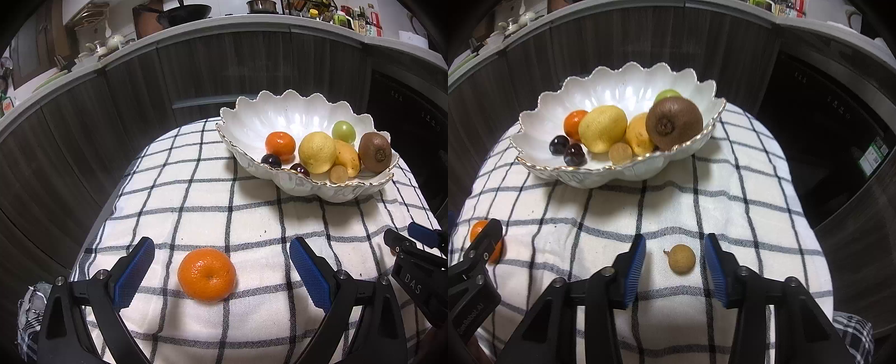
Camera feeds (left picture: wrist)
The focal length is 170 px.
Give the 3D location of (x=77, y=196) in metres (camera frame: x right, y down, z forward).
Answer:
(-0.693, 0.030, 0.610)

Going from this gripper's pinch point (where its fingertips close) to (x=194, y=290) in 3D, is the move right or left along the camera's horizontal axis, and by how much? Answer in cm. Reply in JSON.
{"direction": "left", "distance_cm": 2.1}

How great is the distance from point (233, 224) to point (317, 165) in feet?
0.415

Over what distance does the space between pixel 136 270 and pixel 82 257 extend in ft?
0.586

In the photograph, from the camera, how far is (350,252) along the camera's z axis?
13.9 cm

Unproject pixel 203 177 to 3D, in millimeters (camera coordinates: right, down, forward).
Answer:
(-26, -17, 251)

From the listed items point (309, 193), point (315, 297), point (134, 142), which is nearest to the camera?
point (315, 297)

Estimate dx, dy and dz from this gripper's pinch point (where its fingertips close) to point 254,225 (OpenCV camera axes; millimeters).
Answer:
(36, 4, 54)

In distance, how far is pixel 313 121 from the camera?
30.3 cm

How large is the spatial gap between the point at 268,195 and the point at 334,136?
0.562 feet

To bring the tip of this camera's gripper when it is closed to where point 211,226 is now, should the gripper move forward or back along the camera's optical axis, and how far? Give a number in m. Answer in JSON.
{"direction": "forward", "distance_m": 0.060}

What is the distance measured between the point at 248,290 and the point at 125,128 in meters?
1.089

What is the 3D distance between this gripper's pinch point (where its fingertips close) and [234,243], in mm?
48

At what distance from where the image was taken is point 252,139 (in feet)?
0.920

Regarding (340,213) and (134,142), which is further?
(134,142)

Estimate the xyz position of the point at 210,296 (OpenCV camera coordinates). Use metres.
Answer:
(-0.009, 0.081, 0.113)

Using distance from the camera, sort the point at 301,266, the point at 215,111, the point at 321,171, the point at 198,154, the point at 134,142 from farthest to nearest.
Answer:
1. the point at 134,142
2. the point at 215,111
3. the point at 198,154
4. the point at 321,171
5. the point at 301,266

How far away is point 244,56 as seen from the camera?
56.0 cm

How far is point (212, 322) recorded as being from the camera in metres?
0.115

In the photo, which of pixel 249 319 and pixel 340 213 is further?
pixel 340 213

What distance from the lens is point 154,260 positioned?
164 millimetres

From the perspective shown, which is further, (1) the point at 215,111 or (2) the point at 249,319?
(1) the point at 215,111

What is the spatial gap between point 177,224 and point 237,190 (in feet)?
0.292

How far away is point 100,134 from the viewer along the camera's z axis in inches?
28.83

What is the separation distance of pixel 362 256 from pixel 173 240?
0.701 ft

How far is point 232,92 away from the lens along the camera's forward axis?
27.35 inches

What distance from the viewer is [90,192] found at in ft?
2.294
